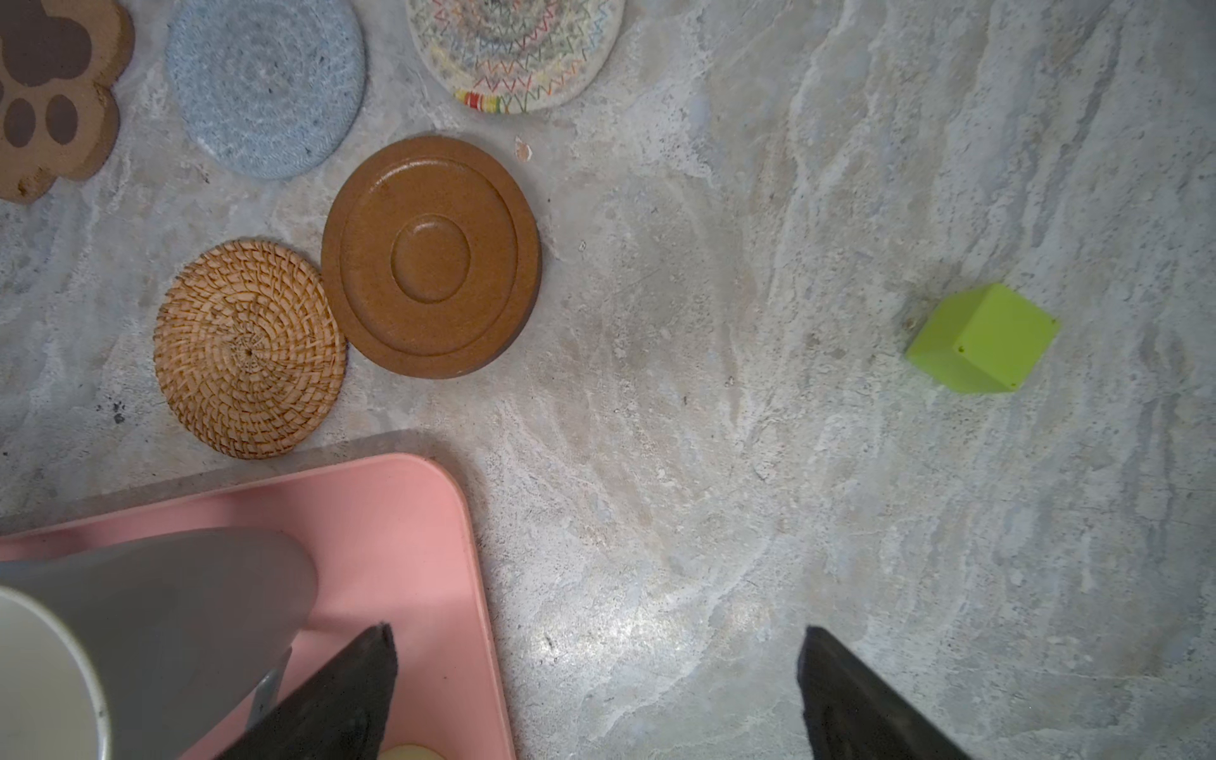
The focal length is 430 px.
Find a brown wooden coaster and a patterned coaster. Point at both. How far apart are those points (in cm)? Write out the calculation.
Brown wooden coaster: pixel (432, 244), depth ≈ 21.2 cm
Patterned coaster: pixel (517, 56), depth ≈ 20.6 cm
Offset across the image ≈ 9.3 cm
Depth offset = 21.2 − 20.6 = 0.6 cm
Straight-line distance = √(offset across the image² + depth offset²) = √(9.3² + 0.6²) = 9.3 cm
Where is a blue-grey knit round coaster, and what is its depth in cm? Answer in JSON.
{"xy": [263, 61], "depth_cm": 22.4}
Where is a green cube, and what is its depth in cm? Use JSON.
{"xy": [985, 336], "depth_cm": 16.7}
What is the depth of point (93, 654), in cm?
12.5
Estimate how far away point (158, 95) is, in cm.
23.5
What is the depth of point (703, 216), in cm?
20.5
